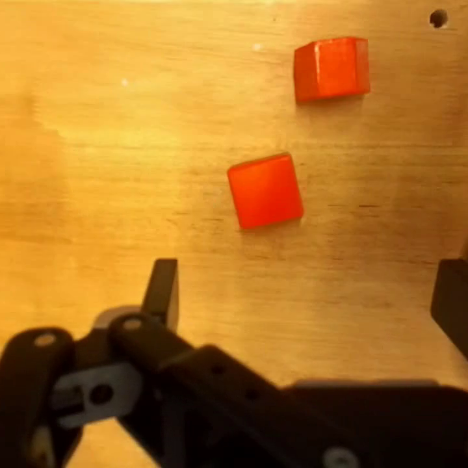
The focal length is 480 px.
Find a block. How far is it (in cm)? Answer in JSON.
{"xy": [262, 179], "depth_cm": 27.2}
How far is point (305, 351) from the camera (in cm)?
31.9
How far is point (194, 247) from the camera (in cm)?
31.3
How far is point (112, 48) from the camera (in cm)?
29.3
